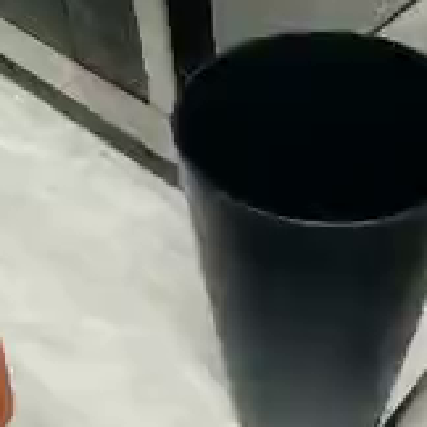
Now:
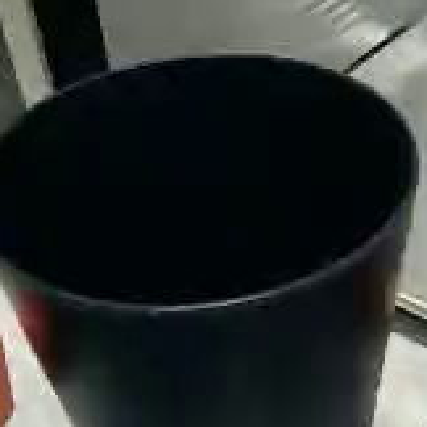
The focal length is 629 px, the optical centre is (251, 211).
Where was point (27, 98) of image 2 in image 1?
[142, 33]
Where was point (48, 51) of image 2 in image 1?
out of view
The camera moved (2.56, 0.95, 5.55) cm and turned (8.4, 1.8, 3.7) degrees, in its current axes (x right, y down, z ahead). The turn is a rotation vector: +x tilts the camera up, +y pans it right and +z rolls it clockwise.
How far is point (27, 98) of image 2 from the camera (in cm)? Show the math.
In image 1: (142, 33)
Lens distortion: small
With the camera's turn undone = (142, 33) rotated by (-8.4, -1.8, -3.7) degrees = (117, 136)
Disparity in x = 117 − 27 = 90 px
Pixels from centre = 117 − 251 = -134 px
Depth = (focal length × move right − pixels from centre × move ahead) ÷ disparity = (629 × 2.56 − (-134) × 5.55) ÷ 90 = (1610.24 − (-743.7)) ÷ 90 = 2353.94 ÷ 90 = 26.2 cm
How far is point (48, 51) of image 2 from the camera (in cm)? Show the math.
In image 1: out of view, so can't triangulate
Estimated depth ≈ 23.8 cm
